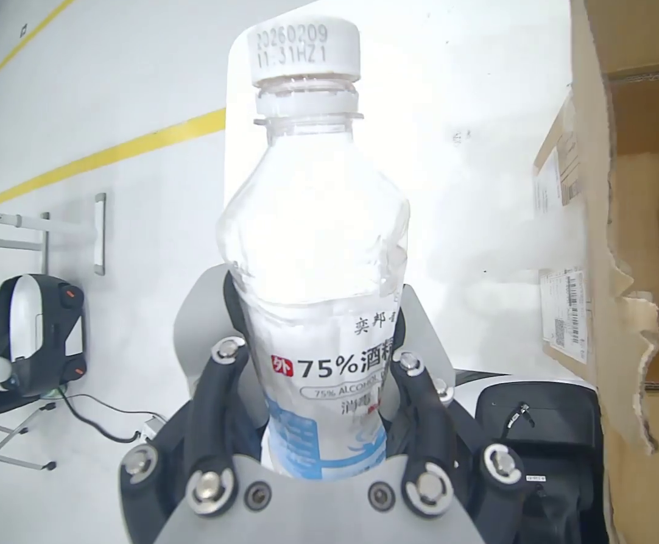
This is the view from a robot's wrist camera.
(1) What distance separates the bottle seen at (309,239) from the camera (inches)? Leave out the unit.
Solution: 2.9
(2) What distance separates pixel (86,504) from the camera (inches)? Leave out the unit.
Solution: 65.1
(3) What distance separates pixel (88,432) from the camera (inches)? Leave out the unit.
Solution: 64.4
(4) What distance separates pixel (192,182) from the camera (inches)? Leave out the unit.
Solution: 53.1
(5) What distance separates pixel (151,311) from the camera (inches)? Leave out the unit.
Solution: 56.3
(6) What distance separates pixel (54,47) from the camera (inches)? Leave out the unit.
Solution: 70.0
